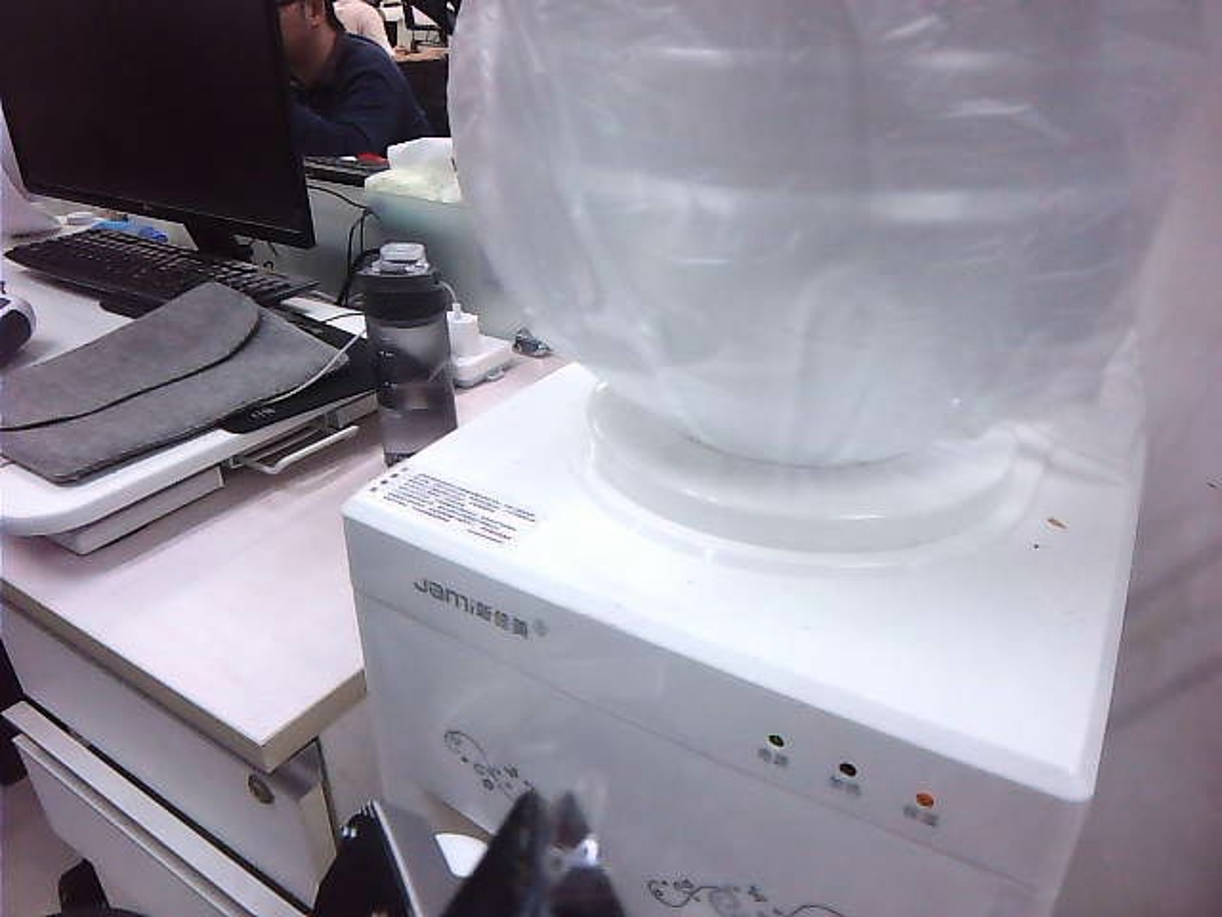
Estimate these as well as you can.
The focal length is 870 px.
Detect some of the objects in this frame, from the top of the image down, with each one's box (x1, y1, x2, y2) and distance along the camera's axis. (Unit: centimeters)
1. black computer monitor: [0, 0, 315, 252], 97.3 cm
2. large plastic water jug: [451, 0, 1188, 466], 25.5 cm
3. black keyboard: [304, 157, 390, 185], 132.7 cm
4. black keyboard: [6, 229, 317, 315], 106.4 cm
5. dark water bottle: [355, 243, 456, 466], 73.5 cm
6. gray felt laptop sleeve: [0, 283, 336, 483], 85.3 cm
7. computer mouse: [0, 292, 36, 365], 90.2 cm
8. white power strip: [449, 304, 512, 388], 100.1 cm
9. white drawer cabinet: [4, 608, 334, 904], 59.8 cm
10. white drawer cabinet: [6, 703, 304, 917], 74.0 cm

